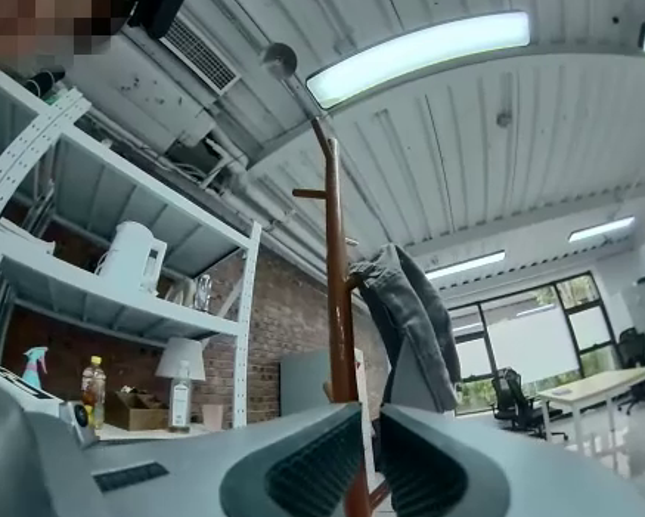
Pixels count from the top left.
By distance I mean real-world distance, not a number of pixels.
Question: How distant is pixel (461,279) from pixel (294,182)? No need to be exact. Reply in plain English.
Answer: Looks like 3.4 m.

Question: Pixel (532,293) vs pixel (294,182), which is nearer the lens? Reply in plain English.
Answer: That's pixel (294,182).

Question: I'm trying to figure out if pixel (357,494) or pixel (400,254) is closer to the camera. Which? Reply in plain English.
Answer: Pixel (357,494) is nearer.

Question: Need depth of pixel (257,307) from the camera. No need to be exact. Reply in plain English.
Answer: That's 1.8 m.

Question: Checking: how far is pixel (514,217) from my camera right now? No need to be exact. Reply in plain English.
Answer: 2.2 m, roughly.

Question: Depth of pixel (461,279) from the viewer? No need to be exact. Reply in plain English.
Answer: Roughly 3.6 m from the viewpoint.

